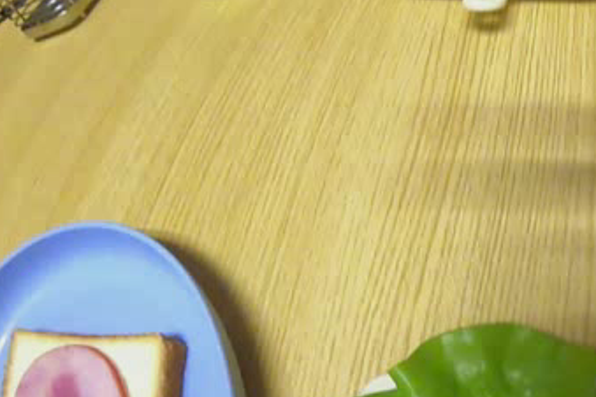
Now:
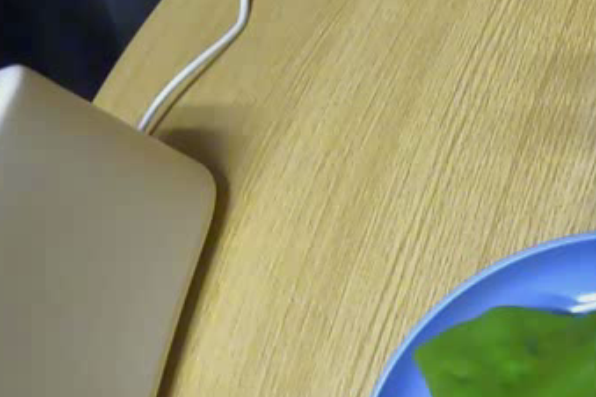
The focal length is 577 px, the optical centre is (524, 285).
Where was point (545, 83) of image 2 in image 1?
[97, 124]
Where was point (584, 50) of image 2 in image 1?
[129, 93]
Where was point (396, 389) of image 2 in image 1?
out of view
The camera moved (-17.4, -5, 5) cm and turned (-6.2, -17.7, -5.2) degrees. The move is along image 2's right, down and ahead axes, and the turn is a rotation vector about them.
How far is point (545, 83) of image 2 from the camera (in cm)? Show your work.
Match in image 1: (97, 124)
Lens distortion: too large to triangulate
Estimated depth: about 28.3 cm
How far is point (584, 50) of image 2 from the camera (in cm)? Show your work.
Match in image 1: (129, 93)
Lens distortion: too large to triangulate
Estimated depth: about 28.3 cm
